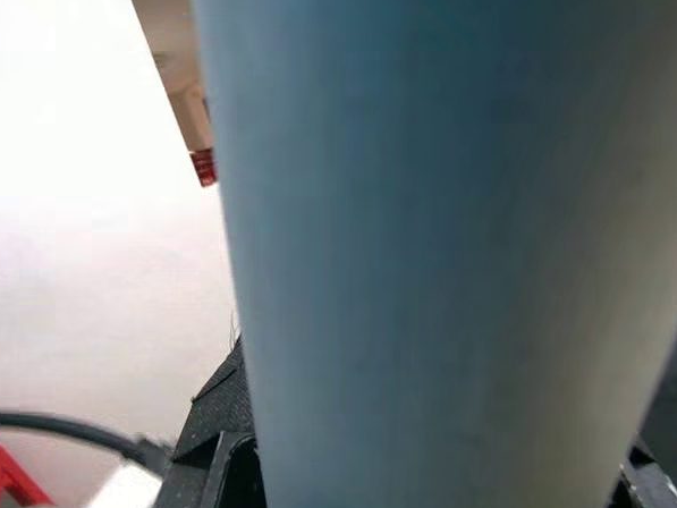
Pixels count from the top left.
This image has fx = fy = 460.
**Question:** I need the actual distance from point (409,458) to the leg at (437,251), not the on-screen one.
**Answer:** 2.8 centimeters.

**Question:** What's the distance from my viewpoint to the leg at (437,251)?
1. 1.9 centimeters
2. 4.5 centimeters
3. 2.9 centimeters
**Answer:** 2. 4.5 centimeters

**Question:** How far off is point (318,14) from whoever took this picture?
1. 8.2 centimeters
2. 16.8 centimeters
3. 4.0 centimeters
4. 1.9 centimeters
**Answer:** 3. 4.0 centimeters

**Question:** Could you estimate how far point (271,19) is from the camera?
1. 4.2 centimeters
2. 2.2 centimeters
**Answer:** 1. 4.2 centimeters

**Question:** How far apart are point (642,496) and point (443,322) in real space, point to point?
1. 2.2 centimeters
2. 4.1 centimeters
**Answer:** 2. 4.1 centimeters

